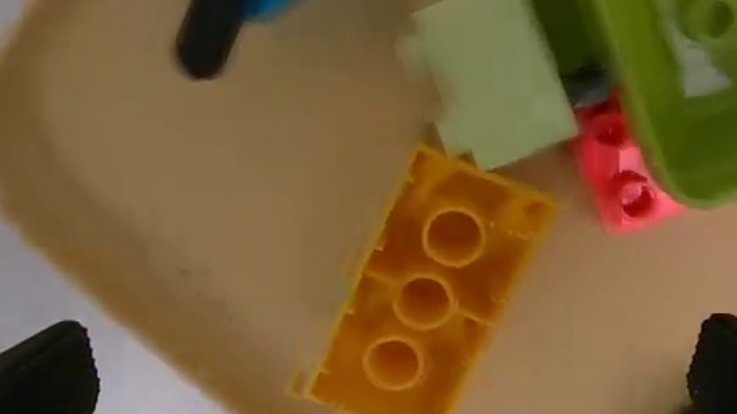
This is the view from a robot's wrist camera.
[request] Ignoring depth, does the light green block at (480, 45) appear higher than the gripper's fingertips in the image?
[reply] yes
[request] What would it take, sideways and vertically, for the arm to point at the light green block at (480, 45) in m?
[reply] right 0.016, up 0.035
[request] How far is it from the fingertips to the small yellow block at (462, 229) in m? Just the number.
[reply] 0.045
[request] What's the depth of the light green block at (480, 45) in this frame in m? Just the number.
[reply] 0.117
